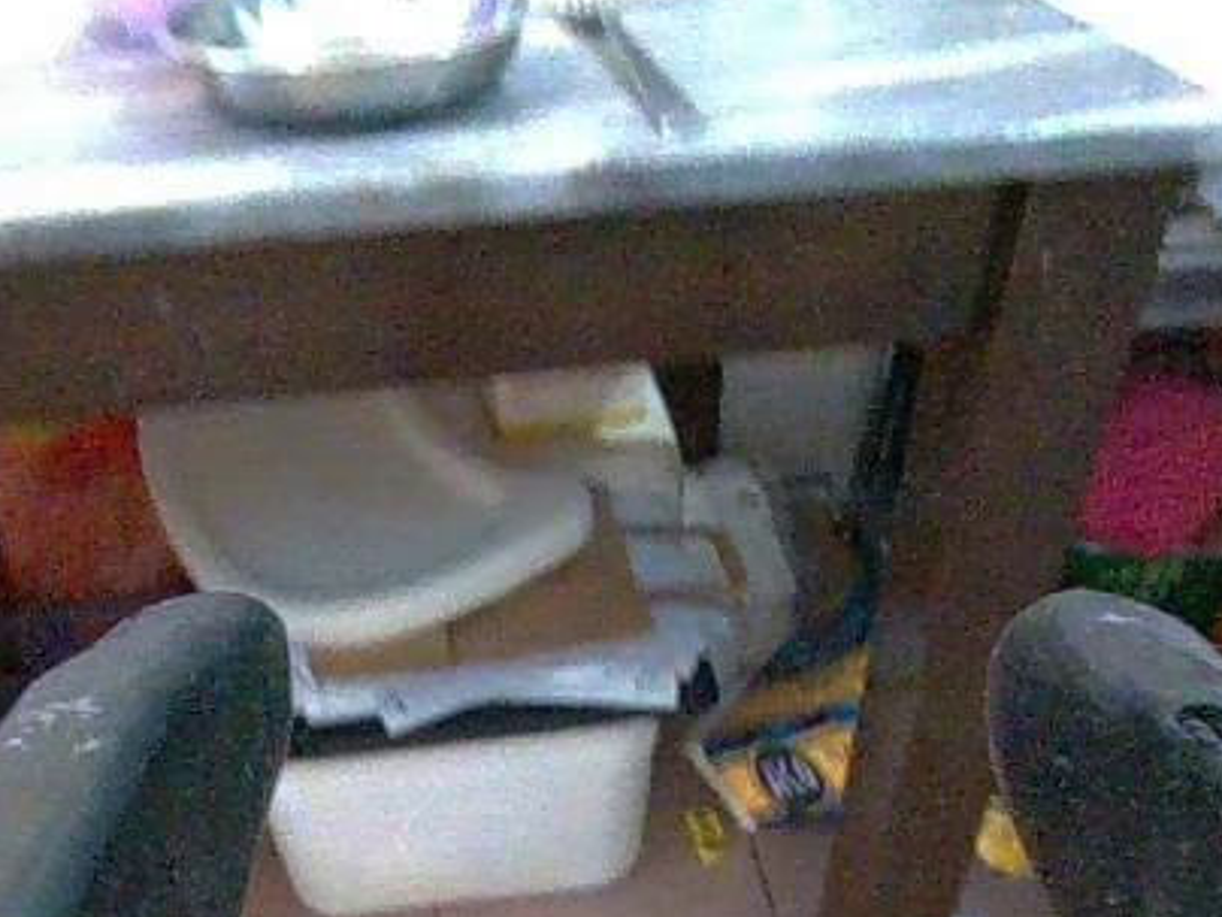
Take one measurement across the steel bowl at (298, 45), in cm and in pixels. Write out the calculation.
Actual span ≈ 12.1 cm
Edges: (167, 45), (515, 45)
Span in the image = 515 - 167 = 348 px
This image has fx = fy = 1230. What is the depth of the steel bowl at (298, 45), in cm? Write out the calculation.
Distance = focal length · actual span / span in the image = 1230 · 12.1 / 348 = 42.8 cm
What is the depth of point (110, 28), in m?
0.549
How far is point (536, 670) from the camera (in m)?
0.874
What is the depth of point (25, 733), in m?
0.073
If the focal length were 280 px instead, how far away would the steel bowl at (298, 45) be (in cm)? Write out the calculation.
Distance = focal length · actual span / span in the image = 280 · 12.1 / 348 = 9.7 cm
